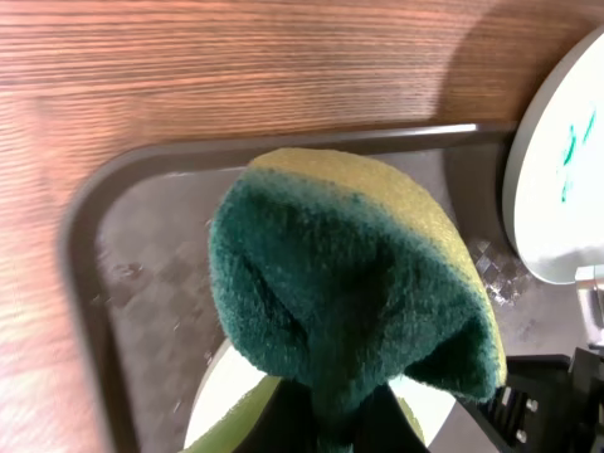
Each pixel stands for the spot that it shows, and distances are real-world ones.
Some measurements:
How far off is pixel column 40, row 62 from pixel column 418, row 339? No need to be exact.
Around 18 cm.

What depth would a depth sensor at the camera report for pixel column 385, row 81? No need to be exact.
Around 22 cm.

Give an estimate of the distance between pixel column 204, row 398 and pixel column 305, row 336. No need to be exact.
Around 16 cm.

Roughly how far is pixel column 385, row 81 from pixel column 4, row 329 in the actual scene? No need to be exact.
Around 22 cm.

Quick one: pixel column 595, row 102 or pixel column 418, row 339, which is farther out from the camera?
Pixel column 595, row 102.

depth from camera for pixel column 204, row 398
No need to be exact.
Around 22 cm.

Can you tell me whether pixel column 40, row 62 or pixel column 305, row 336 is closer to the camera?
Pixel column 305, row 336.

